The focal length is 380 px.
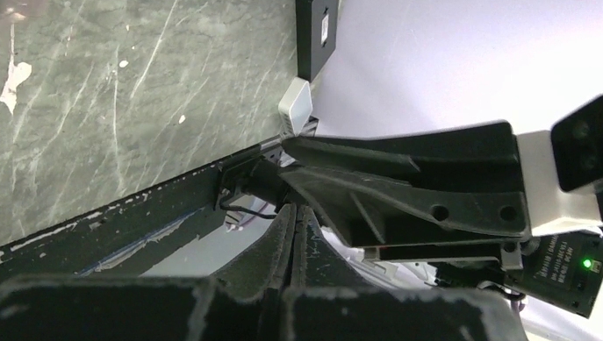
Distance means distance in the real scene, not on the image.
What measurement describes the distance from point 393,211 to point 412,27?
63.3 cm

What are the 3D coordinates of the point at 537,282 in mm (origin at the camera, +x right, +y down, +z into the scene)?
(153, 73, 239)

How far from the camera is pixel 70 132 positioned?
29.0 centimetres

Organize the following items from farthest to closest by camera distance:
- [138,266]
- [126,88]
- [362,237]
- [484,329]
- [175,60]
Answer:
[138,266] → [175,60] → [126,88] → [362,237] → [484,329]

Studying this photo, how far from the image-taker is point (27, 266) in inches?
11.97

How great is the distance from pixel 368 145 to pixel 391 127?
0.636 m

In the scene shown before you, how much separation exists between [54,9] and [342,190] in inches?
8.47

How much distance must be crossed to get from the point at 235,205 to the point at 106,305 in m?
0.597

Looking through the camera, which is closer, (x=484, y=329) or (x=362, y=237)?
(x=484, y=329)

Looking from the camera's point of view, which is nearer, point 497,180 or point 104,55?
point 497,180

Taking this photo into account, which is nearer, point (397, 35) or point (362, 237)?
point (362, 237)

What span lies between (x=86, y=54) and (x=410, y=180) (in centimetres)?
24.1

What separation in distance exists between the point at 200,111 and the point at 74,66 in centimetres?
17.0

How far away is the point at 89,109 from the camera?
29.7 centimetres

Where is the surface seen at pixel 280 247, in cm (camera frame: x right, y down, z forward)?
(-0.5, 2.0, 9.8)

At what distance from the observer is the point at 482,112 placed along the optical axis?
0.727 meters

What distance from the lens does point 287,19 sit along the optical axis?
1.744 ft

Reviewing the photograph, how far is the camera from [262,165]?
61.4 cm

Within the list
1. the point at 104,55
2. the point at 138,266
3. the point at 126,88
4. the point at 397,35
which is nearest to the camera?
the point at 104,55

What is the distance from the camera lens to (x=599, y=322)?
66.0 centimetres

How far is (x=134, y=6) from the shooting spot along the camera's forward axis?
0.962 ft

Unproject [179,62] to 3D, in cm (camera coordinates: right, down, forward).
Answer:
(-11.7, -10.4, 36.6)

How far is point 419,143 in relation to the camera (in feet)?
0.654
